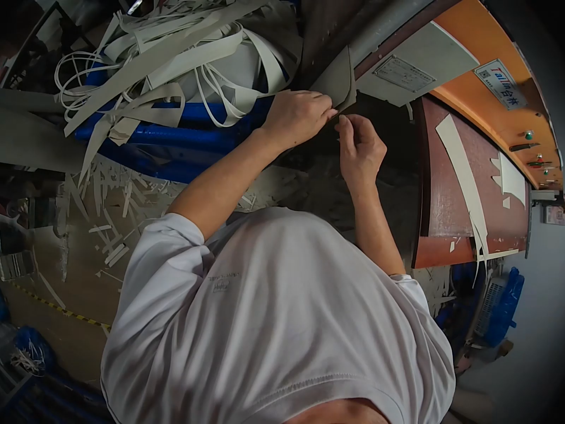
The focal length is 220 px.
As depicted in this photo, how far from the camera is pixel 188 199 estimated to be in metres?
0.29

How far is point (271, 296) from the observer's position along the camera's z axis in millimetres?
189

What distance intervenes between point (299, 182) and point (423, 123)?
0.97 meters

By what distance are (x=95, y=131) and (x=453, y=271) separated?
2.69 metres

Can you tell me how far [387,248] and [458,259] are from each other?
45.9 cm

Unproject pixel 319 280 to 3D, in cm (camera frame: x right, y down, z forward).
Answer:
(4.0, 7.1, 21.9)

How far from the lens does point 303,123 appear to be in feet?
0.96

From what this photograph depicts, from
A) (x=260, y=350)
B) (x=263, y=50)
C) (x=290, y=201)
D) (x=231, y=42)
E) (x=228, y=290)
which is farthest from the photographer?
(x=290, y=201)

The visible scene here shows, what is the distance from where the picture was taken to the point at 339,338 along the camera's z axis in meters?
0.16

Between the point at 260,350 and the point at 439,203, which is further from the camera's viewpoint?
the point at 439,203

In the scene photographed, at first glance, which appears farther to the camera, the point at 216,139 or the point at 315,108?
the point at 216,139

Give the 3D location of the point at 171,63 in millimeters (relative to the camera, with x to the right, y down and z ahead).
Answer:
(-177, -248, 260)

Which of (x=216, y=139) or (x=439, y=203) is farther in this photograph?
(x=439, y=203)

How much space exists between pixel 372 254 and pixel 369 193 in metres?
0.11

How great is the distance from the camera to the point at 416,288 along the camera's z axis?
0.31 metres

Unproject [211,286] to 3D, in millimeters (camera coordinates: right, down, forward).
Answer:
(-72, 77, 205)

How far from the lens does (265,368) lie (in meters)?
0.13

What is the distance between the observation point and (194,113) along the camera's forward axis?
40.1cm

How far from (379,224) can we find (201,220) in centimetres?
28.5

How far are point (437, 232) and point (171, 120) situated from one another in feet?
2.31

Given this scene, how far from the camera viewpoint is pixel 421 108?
47.9 centimetres

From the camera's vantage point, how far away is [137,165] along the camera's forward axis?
77.1cm

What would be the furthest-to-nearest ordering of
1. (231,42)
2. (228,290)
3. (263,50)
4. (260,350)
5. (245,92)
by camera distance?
(245,92) > (263,50) > (231,42) > (228,290) > (260,350)
